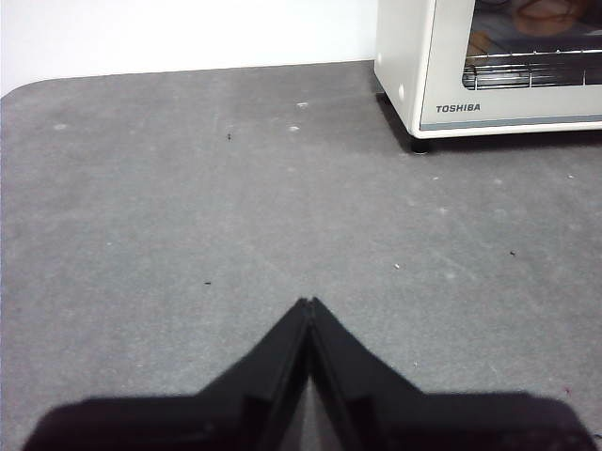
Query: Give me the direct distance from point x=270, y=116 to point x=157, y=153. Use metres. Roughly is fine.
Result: About 0.15 metres, straight-line.
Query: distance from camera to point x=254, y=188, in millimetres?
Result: Close to 393 millimetres.
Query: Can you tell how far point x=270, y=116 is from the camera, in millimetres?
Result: Maybe 529 millimetres.
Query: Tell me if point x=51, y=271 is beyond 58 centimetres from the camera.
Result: no
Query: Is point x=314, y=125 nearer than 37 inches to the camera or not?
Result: yes
